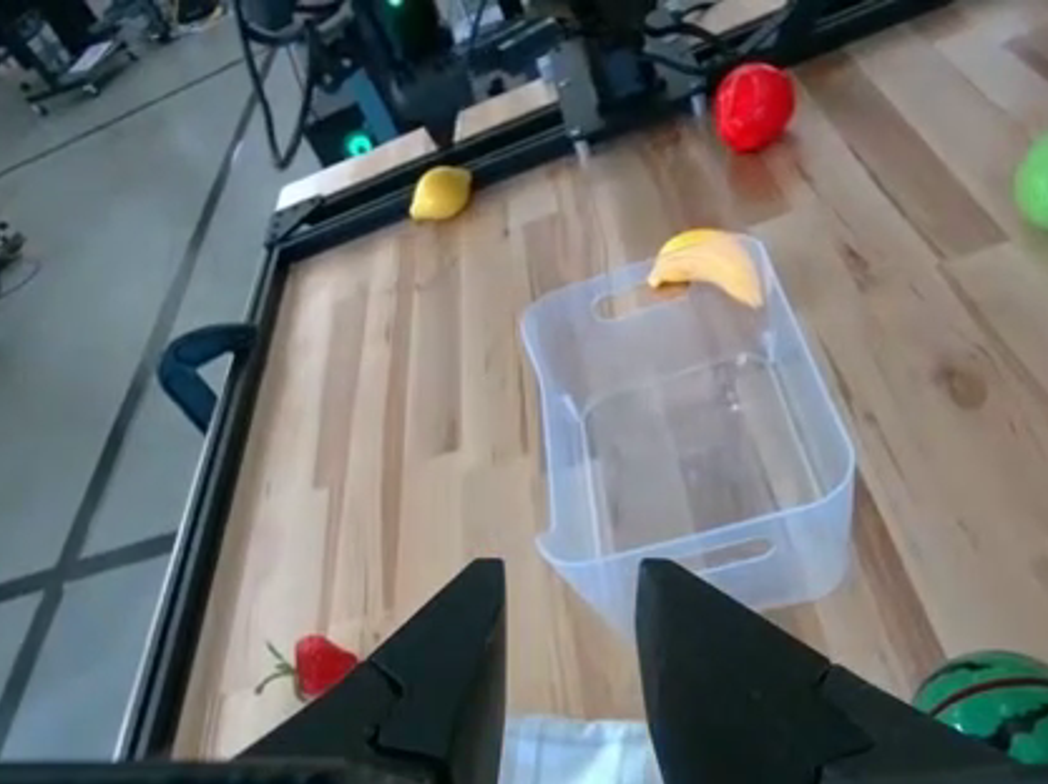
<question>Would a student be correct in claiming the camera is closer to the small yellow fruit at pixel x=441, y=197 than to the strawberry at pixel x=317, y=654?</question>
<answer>no</answer>
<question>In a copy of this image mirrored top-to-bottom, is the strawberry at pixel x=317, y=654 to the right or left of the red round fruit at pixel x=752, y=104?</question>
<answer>left</answer>
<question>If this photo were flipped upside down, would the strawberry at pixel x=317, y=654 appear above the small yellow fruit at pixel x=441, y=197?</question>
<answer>yes</answer>
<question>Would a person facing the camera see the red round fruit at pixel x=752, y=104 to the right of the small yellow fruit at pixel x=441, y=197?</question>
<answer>no</answer>
